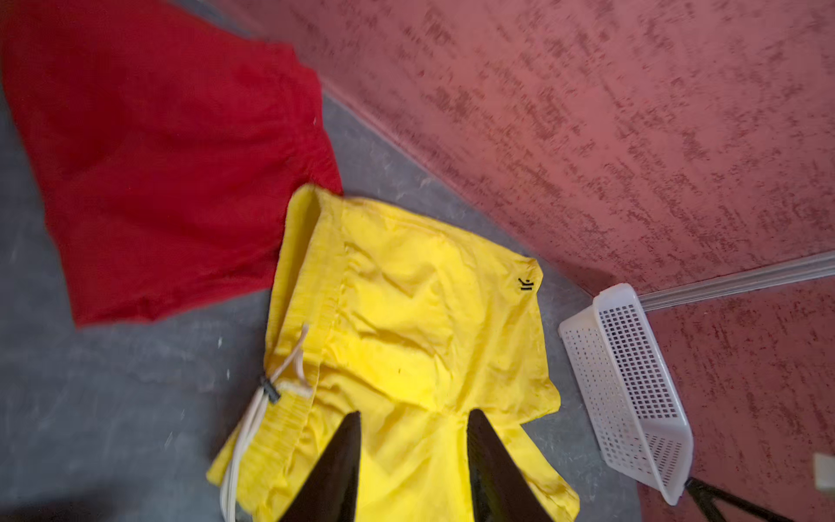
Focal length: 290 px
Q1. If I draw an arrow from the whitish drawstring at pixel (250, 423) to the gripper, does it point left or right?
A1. right

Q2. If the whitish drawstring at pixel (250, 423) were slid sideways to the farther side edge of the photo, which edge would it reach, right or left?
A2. right

